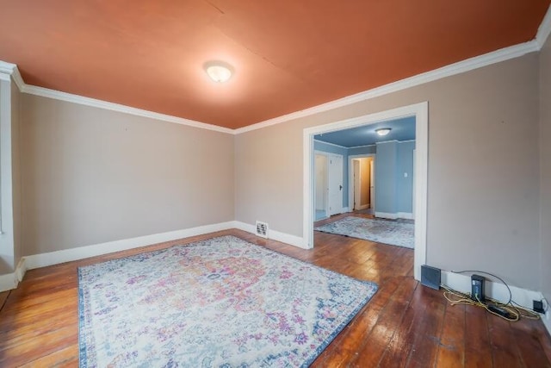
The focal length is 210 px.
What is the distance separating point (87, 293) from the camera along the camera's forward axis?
7.42 ft

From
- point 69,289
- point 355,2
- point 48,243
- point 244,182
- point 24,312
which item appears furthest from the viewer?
point 244,182

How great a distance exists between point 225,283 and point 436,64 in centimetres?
348

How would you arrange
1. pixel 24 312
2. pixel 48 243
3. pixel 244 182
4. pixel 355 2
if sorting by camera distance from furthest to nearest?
pixel 244 182 > pixel 48 243 > pixel 24 312 > pixel 355 2

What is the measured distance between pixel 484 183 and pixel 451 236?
663mm

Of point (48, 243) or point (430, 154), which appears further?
point (48, 243)

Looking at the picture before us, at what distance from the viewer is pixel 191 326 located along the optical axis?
176 cm

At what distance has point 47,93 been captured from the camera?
296 centimetres

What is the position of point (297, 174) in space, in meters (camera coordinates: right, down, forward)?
(0.42, -0.18, 3.92)

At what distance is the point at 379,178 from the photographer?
710 cm

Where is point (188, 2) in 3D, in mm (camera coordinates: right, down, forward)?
(-620, -1302, 1472)

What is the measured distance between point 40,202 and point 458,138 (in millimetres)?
5527

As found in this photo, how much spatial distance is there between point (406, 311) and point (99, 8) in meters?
3.61

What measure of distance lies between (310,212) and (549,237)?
8.61ft

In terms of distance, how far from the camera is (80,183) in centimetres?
325

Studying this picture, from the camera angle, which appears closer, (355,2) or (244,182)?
(355,2)

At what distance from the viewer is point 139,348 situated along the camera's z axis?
1.53 meters

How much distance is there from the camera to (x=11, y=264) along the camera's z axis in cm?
237

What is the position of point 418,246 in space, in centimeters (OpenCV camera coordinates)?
(177, 78, 254)

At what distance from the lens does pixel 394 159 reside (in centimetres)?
683

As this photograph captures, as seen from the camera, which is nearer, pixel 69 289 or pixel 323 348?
pixel 323 348

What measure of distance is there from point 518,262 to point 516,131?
127 centimetres

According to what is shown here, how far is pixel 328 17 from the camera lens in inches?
63.6
